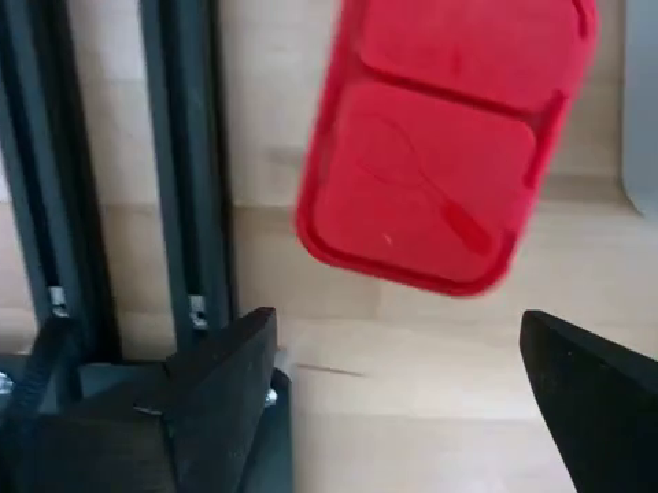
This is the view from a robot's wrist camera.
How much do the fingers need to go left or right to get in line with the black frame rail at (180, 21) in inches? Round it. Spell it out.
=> left by three inches
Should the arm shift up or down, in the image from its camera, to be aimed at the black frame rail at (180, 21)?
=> up
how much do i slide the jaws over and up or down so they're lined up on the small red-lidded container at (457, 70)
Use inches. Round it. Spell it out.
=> right by zero inches, then up by two inches
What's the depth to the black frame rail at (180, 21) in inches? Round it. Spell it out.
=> six inches
